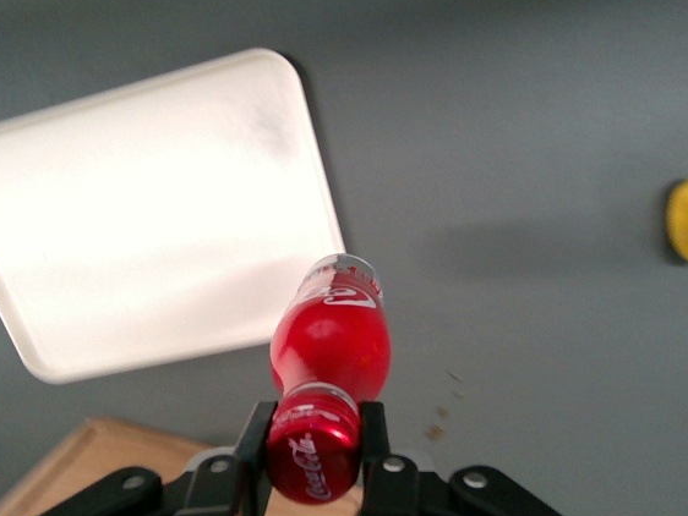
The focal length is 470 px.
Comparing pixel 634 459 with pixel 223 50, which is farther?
pixel 634 459

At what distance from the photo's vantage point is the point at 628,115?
41.0 centimetres

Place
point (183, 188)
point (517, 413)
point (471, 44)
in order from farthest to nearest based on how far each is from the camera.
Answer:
point (517, 413), point (183, 188), point (471, 44)

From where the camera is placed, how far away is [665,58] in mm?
396

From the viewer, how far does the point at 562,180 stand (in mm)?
429

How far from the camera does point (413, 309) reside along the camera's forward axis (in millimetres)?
475

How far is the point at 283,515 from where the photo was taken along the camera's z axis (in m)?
0.476

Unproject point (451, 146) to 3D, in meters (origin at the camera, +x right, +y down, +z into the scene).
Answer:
(0.096, -0.101, 0.427)

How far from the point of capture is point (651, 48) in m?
0.395

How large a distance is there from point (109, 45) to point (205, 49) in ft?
0.284

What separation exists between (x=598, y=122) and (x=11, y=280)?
0.596 m

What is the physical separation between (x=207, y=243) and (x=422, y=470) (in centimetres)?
39.1

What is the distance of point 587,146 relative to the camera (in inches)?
16.52

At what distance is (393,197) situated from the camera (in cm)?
44.3

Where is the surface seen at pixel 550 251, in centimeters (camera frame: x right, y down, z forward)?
(19.6, -0.6, 44.9)

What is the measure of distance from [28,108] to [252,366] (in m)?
0.330

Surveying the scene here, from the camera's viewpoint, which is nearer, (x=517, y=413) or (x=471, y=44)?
(x=471, y=44)

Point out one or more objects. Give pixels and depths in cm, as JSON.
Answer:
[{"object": "wooden two-drawer cabinet", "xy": [55, 487], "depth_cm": 43.8}, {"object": "tray", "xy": [140, 206], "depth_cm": 45.8}, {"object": "coke bottle", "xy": [328, 340], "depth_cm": 17.8}]
